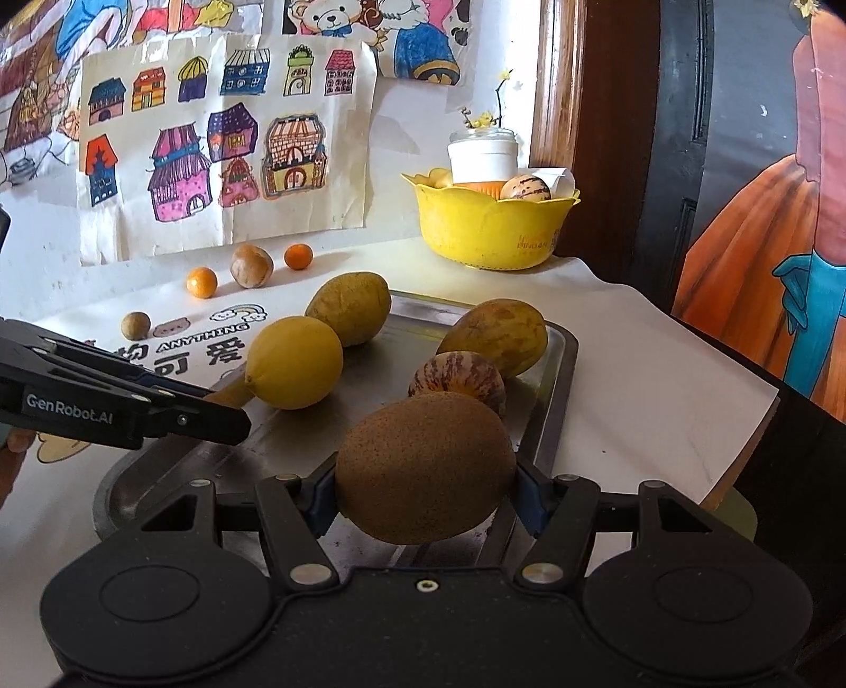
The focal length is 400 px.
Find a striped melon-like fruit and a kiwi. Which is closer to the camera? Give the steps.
Striped melon-like fruit: pixel (468, 373), depth ≈ 19.8 cm
Kiwi: pixel (427, 467), depth ≈ 10.4 cm
Comparison: 10.4 < 19.8
Answer: kiwi
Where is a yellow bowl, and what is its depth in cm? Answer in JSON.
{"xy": [468, 228], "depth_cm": 40.7}
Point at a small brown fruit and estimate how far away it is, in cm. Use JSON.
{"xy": [251, 266], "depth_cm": 36.9}
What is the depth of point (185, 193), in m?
0.365
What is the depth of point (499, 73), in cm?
46.6
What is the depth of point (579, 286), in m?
0.435
